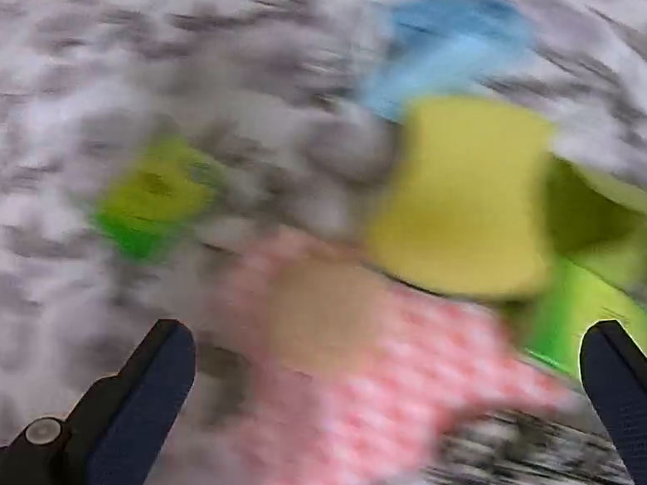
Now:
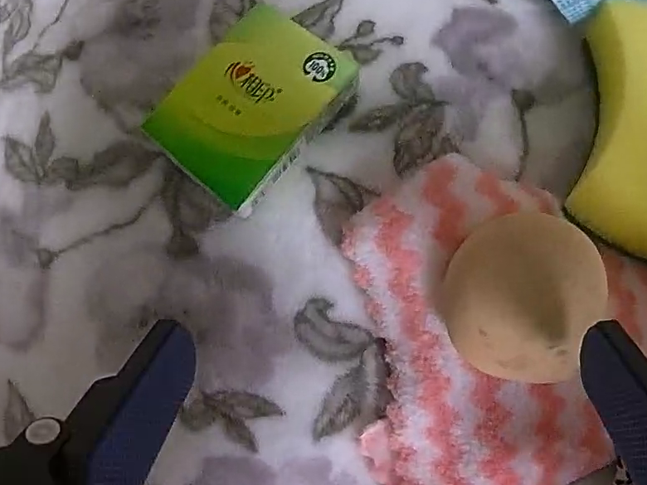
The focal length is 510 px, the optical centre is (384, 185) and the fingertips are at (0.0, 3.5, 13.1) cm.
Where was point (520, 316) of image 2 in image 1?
[311, 335]
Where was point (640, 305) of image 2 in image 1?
[436, 330]
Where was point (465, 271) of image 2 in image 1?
[274, 301]
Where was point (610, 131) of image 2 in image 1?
[392, 199]
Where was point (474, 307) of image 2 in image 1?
[277, 324]
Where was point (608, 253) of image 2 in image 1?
[406, 291]
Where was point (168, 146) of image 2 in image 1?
[110, 230]
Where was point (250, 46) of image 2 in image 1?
[160, 162]
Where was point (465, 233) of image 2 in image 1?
[286, 281]
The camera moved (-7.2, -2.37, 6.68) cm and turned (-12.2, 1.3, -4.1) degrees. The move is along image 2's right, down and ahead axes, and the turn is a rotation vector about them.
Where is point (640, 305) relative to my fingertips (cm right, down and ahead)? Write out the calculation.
Match in image 1: (436, 330)
Lens distortion: too large to triangulate
Depth by eye: about 15.2 cm
Right of the camera: about 8.6 cm
Down from the camera: about 4.0 cm
From the fingertips = (right, down, depth) - fingertips = (8.6, 4.0, 15.2) - (0.0, 3.5, 13.1) = (8.6, 0.5, 2.1) cm
Would the fingertips close on that exact spot? no
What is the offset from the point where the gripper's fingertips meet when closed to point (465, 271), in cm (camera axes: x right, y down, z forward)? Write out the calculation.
Match in image 1: (274, 301)
Lens distortion: small
Corrected for the turn = (274, 301) rotated by (12.2, -1.3, 4.1) degrees = (260, 183)
Shift in x = 260 - 465 = -205 px
Pixels from centre = 260 - 384 = -124 px
Depth = (focal length * move right - pixels from centre * move ahead) / shift = (510 * (-7.2) - (-124) * 6.68) / (-205) = (-3672 - (-828.32)) / (-205) = -2843.68 / (-205) = 13.9 cm
Right of the camera = (x - centre x) * depth / focal length = (465 - 384) * 13.9 / 510 = 2.2 cm
Down from the camera = (y - centre y) * depth / focal length = (271 - 185) * 13.9 / 510 = 2.3 cm
From the fingertips = (right, down, depth) - fingertips = (2.2, 2.3, 13.9) - (0.0, 3.5, 13.1) = (2.2, -1.2, 0.8) cm
Would the fingertips close on that exact spot? maybe
